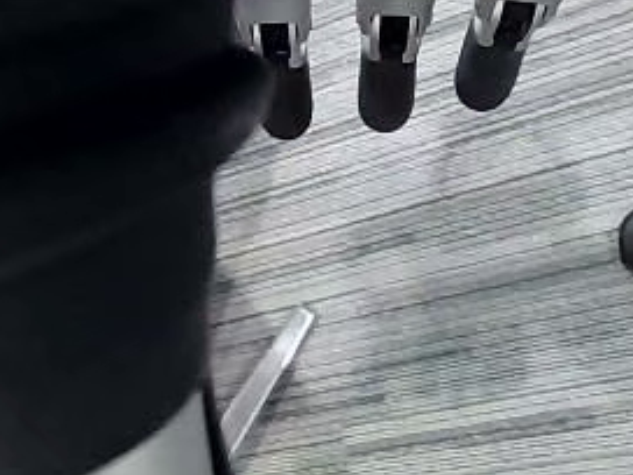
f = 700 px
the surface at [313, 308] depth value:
66.5 cm
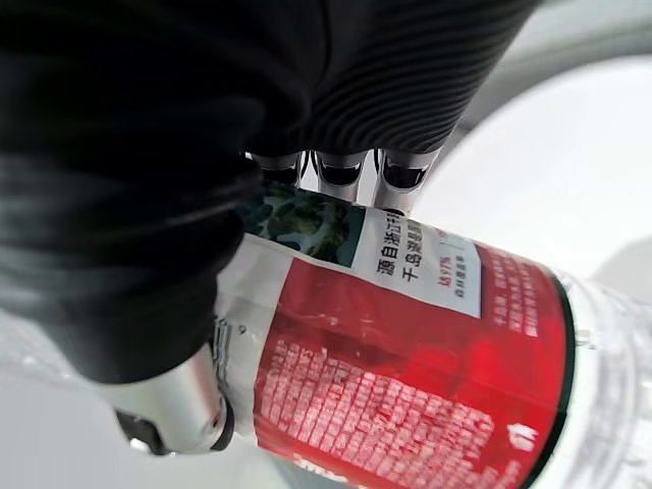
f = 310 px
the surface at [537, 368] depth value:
8.1 cm
